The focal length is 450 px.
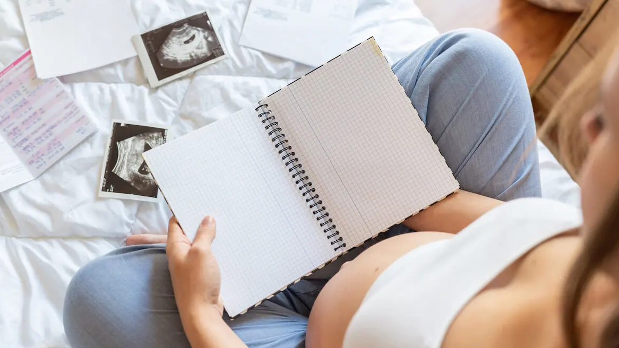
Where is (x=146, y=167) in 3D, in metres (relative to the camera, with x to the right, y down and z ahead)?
(-0.35, -0.01, 0.97)

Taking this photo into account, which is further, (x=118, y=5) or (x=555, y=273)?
(x=118, y=5)

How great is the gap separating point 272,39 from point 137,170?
430mm

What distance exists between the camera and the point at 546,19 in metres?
1.50

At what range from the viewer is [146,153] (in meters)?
0.73

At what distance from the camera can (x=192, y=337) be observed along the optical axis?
66 centimetres

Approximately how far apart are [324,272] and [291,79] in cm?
48

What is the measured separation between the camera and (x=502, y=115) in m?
0.73

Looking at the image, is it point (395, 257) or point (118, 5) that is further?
point (118, 5)

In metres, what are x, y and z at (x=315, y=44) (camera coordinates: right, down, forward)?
(0.01, -0.31, 1.08)

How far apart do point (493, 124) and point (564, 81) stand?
2.01ft

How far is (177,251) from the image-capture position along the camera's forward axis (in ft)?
2.31

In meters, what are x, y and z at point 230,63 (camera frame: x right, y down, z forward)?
(-0.18, -0.26, 1.05)

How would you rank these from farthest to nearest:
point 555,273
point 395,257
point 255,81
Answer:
point 255,81 > point 395,257 > point 555,273

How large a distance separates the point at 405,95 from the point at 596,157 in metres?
0.42

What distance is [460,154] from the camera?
76cm

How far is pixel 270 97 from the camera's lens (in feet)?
2.52

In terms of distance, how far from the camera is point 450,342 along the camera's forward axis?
1.54 ft

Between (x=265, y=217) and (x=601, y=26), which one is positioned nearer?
(x=265, y=217)

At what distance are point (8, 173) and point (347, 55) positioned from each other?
750 millimetres

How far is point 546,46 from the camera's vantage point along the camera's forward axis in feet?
4.87

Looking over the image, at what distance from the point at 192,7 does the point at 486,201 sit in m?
0.79

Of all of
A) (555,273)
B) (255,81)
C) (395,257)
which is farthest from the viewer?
(255,81)
